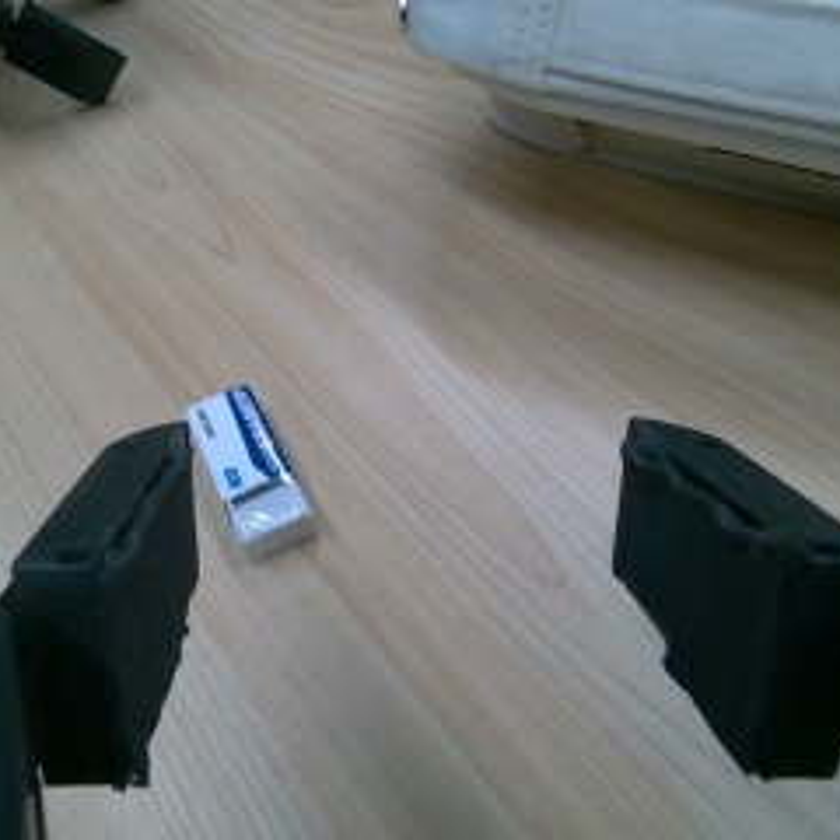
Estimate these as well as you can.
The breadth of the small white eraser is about 17 millimeters.
